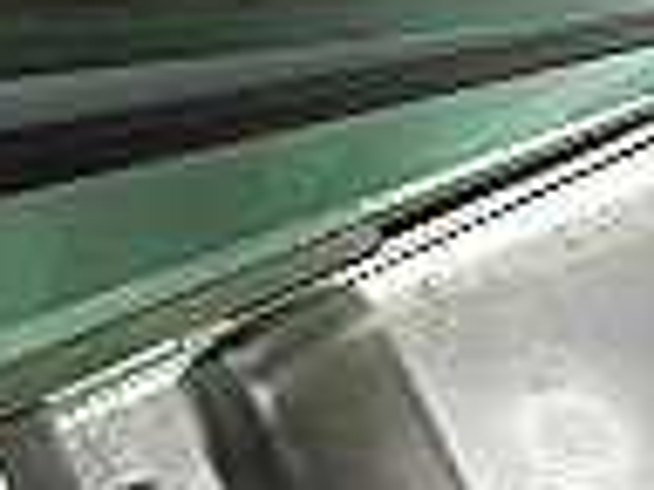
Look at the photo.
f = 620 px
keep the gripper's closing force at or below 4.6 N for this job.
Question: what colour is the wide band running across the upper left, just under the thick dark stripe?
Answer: green

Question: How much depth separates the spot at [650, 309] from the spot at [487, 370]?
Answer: About 299 mm

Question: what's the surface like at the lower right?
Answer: pale grey with small dark specks

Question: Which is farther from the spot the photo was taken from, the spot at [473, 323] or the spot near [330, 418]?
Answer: The spot at [473, 323]

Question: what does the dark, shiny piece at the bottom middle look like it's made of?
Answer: smooth metal or plastic

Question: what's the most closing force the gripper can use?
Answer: the gripper can use up to 4.6 N of closing force.

